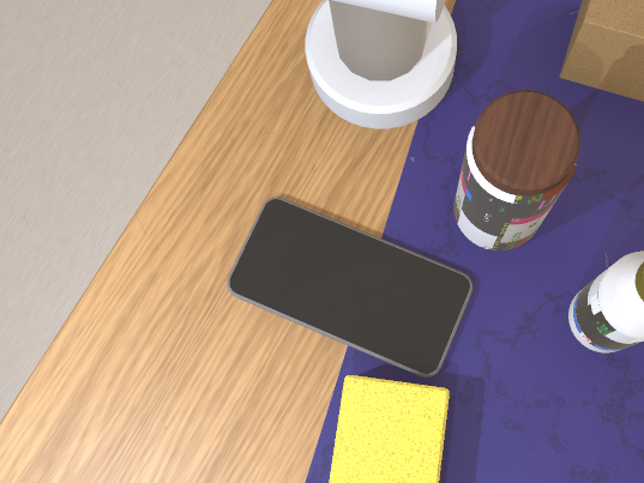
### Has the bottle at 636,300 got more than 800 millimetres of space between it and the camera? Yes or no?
No

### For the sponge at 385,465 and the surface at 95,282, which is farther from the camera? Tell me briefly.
Looks like the surface at 95,282.

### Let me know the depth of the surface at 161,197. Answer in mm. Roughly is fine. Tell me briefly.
That's 569 millimetres.

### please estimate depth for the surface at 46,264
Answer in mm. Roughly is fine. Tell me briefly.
1305 millimetres from the camera.

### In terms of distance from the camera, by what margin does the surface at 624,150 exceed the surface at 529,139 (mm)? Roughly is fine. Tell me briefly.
Something like 135 millimetres.

